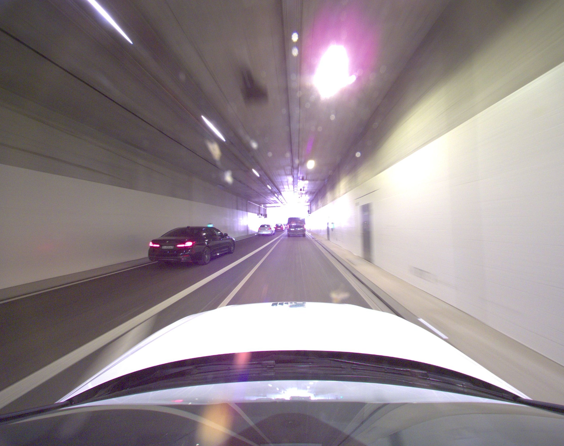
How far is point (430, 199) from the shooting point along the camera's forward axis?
13.9 ft

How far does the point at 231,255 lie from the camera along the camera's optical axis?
10.6m

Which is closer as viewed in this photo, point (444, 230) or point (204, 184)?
point (444, 230)

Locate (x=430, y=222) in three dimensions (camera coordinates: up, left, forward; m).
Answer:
(-0.01, -2.91, 4.24)

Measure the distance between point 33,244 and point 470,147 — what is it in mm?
10131

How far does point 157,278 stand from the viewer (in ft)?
20.6

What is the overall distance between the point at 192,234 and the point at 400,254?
6.75 meters

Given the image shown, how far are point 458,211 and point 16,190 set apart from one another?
32.8ft

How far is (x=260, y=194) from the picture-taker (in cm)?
2502

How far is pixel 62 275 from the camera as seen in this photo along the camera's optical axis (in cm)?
639

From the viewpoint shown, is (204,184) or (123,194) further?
(204,184)

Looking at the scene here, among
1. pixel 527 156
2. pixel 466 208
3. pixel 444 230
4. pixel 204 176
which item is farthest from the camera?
pixel 204 176

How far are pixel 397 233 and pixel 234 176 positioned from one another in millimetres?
12313

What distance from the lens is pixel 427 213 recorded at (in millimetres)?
4335

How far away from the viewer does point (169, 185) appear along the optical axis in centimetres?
1172

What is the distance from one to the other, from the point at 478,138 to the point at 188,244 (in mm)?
7462

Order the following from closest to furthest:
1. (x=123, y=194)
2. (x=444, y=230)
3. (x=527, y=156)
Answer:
(x=527, y=156) → (x=444, y=230) → (x=123, y=194)

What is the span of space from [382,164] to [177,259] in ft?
23.0

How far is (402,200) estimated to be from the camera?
534 centimetres

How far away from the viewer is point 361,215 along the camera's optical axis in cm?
885

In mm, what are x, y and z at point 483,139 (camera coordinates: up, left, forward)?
(1148, -2786, 2980)

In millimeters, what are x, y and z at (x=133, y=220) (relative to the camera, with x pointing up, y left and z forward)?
(39, 6585, 9115)

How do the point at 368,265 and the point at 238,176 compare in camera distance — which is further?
the point at 238,176
